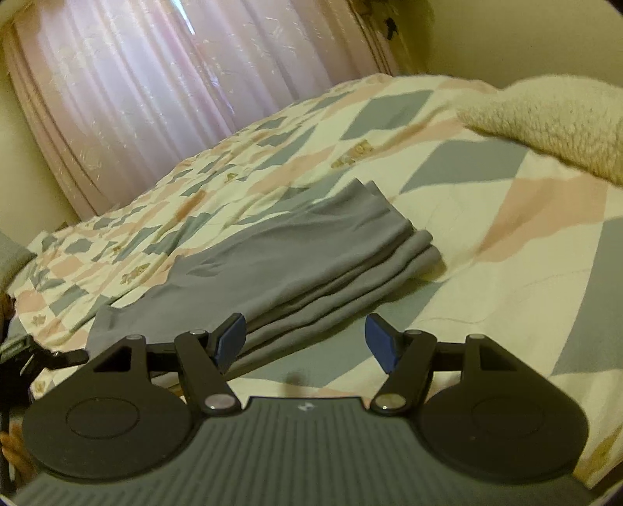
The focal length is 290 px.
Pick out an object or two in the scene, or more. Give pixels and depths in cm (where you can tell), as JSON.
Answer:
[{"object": "pink curtain", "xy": [155, 85], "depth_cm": 148.1}, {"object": "fluffy cream blanket", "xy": [552, 120]}, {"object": "grey garment", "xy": [296, 253], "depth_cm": 26.9}]

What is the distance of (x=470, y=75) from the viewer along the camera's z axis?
4.493 ft

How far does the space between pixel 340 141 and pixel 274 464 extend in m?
0.537

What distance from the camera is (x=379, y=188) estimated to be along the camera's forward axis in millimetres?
336

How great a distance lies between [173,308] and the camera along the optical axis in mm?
278

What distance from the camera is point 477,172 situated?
0.911 feet

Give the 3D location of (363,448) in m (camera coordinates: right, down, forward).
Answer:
(0.010, 0.037, 0.044)

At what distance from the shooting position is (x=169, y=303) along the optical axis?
0.291 m

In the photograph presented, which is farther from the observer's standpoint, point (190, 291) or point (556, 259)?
point (190, 291)

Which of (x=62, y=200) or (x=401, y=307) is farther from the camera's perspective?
(x=62, y=200)

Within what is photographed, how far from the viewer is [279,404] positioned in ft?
0.187

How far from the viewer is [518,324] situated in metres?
0.132

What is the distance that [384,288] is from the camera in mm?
212

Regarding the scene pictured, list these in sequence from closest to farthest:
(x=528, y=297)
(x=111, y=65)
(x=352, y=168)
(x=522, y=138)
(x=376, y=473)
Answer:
(x=376, y=473), (x=528, y=297), (x=522, y=138), (x=352, y=168), (x=111, y=65)

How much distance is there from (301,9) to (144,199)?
1506mm

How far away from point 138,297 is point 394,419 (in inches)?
18.29

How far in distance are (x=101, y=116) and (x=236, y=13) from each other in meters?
1.147

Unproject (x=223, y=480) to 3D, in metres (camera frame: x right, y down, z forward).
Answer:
(-0.014, 0.038, 0.035)
